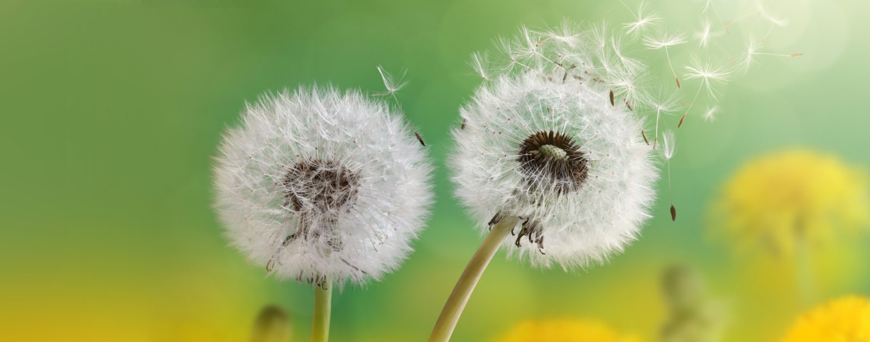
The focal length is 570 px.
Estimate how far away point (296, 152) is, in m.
0.103
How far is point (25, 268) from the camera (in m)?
0.108
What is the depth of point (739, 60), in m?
0.126
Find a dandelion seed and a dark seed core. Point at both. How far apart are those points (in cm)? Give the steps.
Dandelion seed: at (667, 157), depth ≈ 11.7 cm
Dark seed core: at (320, 186), depth ≈ 10.2 cm
Gap in the image plane ≈ 6.9 cm
Depth gap = 11.7 - 10.2 = 1.5 cm
Distance = √(gap in the image plane² + depth gap²) = √(6.9² + 1.5²) = 7.1 cm
